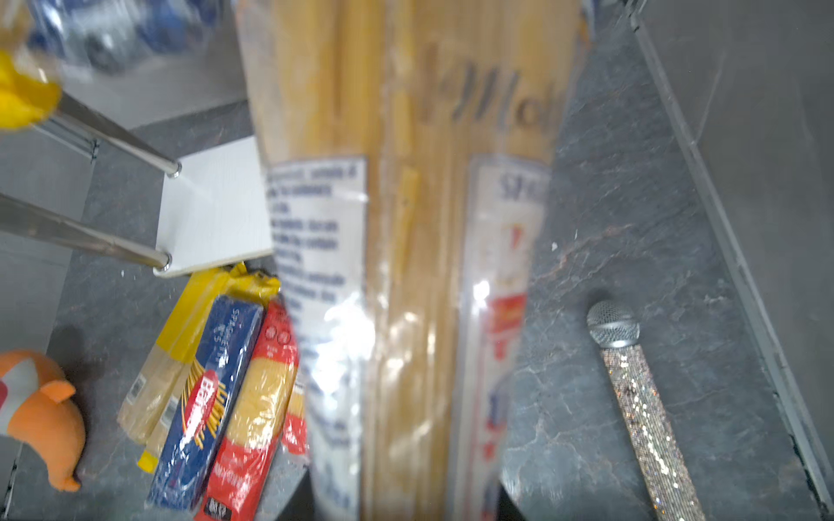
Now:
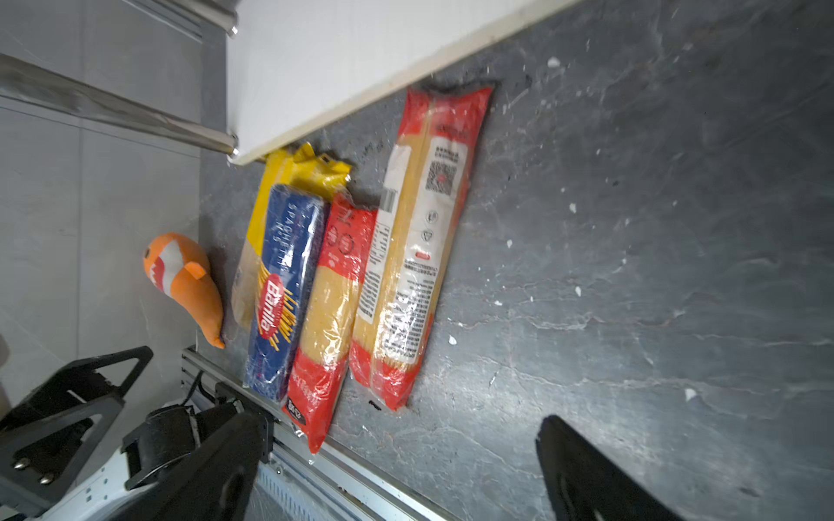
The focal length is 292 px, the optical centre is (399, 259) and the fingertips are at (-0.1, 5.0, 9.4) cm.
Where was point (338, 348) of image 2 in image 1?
[272, 427]
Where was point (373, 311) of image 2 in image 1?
[305, 383]
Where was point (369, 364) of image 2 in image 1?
[305, 430]
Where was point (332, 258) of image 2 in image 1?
[270, 350]
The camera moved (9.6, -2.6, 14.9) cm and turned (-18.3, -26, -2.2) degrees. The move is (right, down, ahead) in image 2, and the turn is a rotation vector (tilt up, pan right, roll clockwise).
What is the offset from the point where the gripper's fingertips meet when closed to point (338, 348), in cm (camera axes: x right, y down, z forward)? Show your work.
Match in image 1: (272, 427)
Lens distortion: small
Without the rotation = (272, 427) rotated by (18.3, 26, 2.2) degrees = (415, 308)
Parallax in x = 415 − 338 = 77 px
Pixels from centre = 415 − 399 = 16 px
Depth = (focal length × move right − pixels from centre × move ahead) ÷ parallax = (292 × 9.6 − 16 × 14.9) ÷ 77 = (2803.2 − 238.4) ÷ 77 = 2564.8 ÷ 77 = 33.3 cm
Right of the camera ≈ -7.0 cm
Down from the camera ≈ 9.5 cm
From the fingertips = (right, down, depth) − fingertips = (-7.0, 9.5, 33.3) − (-0.1, 5.0, 9.4) = (-6.9, 4.5, 23.9) cm
If I closed now, would that point be between the fingertips? no
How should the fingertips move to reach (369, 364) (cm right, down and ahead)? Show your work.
Match in image 1: (305, 430)
Lens distortion: small
Without the rotation = (305, 430) rotated by (18.3, 26, 2.2) degrees = (441, 316)
Parallax in x = 441 − 369 = 72 px
Pixels from centre = 441 − 399 = 42 px
Depth = (focal length × move right − pixels from centre × move ahead) ÷ parallax = (292 × 9.6 − 42 × 14.9) ÷ 72 = (2803.2 − 625.8) ÷ 72 = 2177.4 ÷ 72 = 30.2 cm
Right of the camera ≈ -3.1 cm
Down from the camera ≈ 10.1 cm
From the fingertips = (right, down, depth) − fingertips = (-3.1, 10.1, 30.2) − (-0.1, 5.0, 9.4) = (-3.0, 5.1, 20.8) cm
If I closed now, would that point be between the fingertips? no
